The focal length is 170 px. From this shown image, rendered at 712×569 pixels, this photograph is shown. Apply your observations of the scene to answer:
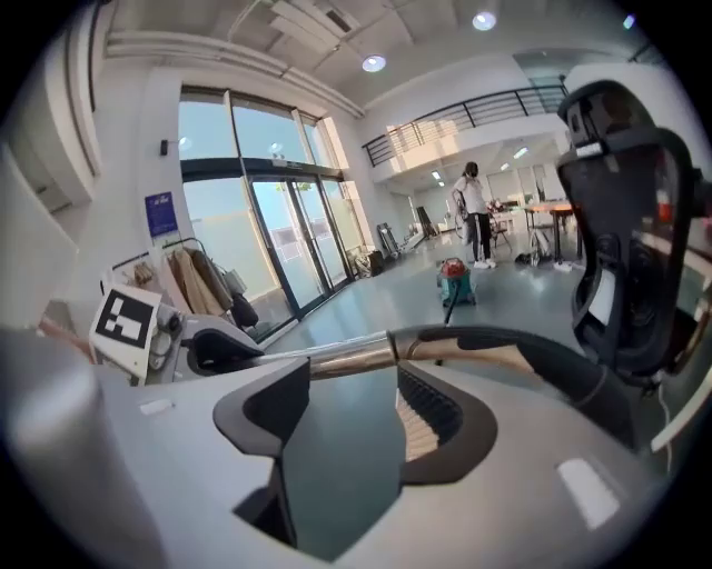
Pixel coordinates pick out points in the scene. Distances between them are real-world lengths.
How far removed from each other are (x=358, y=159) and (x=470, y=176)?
339.3cm

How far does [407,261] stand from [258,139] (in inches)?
158.71

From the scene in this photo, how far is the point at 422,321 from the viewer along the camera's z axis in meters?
1.562

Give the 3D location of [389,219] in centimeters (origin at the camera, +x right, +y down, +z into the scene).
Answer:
(121.0, -188.9, 519.5)

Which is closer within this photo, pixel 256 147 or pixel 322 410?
pixel 322 410

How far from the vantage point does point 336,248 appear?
358.1 centimetres

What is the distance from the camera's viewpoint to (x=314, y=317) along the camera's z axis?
2.589 meters

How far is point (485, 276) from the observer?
1905 millimetres

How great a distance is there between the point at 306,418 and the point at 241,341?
3.810 feet

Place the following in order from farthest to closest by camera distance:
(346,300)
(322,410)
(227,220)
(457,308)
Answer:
(346,300), (227,220), (457,308), (322,410)

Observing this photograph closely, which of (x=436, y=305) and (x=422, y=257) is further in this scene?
(x=422, y=257)

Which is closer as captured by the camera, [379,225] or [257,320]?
[257,320]

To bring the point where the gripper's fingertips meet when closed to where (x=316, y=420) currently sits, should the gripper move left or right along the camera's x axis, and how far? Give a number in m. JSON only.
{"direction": "left", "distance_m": 0.227}

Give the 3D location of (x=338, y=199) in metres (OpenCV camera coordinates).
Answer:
(-0.328, -1.907, 3.862)

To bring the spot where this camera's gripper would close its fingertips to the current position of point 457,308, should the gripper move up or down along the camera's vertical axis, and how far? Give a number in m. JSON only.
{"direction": "down", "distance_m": 0.252}

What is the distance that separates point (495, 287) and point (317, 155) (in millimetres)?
4449

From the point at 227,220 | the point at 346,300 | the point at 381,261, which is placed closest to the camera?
the point at 227,220

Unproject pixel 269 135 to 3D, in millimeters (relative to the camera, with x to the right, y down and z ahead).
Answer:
(-1550, -2694, 2410)

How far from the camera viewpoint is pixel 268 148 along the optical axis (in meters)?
2.397

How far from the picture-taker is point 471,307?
1.450m

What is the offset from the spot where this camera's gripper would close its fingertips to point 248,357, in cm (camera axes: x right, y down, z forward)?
(-13.1, 5.3, 8.5)

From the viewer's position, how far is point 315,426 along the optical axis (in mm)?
859

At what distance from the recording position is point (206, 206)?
1.668m

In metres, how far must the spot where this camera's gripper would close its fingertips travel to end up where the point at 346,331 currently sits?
1.856

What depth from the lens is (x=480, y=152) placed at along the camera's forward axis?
3240 millimetres

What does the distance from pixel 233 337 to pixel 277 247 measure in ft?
8.442

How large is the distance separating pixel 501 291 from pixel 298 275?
282.0 cm
